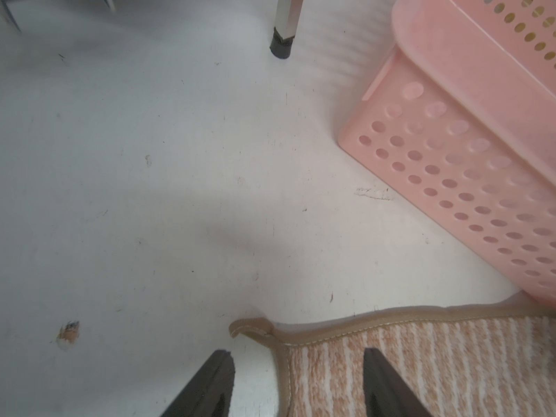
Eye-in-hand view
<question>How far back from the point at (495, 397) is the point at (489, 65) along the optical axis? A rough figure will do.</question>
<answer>10 centimeters</answer>
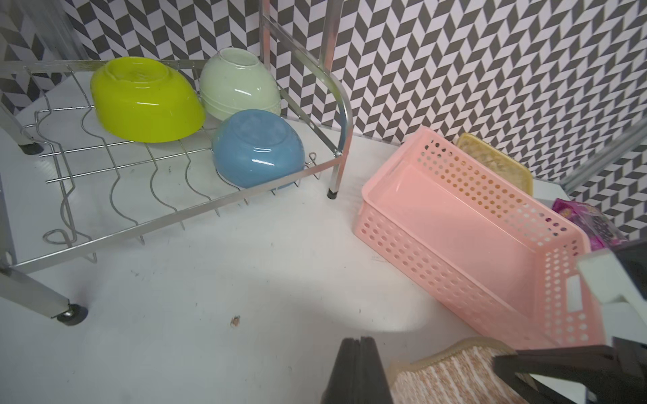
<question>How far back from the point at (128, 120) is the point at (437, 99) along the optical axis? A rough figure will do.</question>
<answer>24 centimeters</answer>
